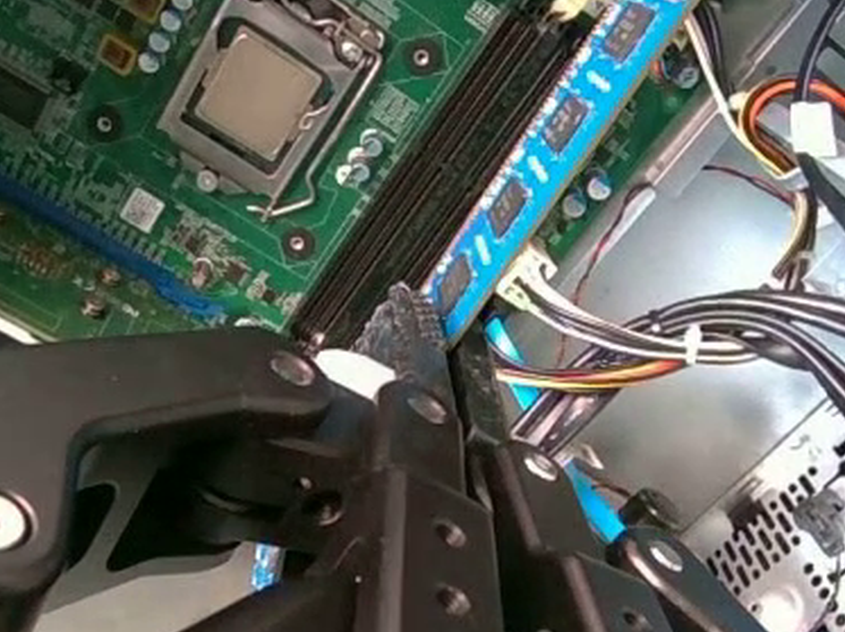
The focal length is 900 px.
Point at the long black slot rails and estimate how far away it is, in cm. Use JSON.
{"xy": [424, 177], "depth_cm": 29.9}
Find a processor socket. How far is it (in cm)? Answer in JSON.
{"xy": [254, 96], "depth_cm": 28.3}
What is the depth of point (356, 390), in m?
0.130
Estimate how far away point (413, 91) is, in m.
0.288
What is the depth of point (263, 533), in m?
0.112
